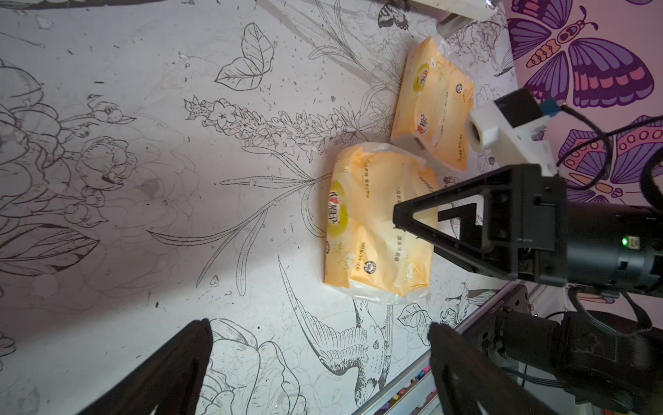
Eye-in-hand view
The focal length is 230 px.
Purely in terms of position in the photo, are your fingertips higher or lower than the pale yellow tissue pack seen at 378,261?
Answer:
lower
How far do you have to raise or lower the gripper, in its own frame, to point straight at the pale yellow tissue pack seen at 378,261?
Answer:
down 4.5 centimetres
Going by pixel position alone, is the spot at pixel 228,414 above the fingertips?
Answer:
no
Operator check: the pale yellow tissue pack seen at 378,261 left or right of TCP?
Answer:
right
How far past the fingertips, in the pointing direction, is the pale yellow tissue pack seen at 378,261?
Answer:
9.7 centimetres
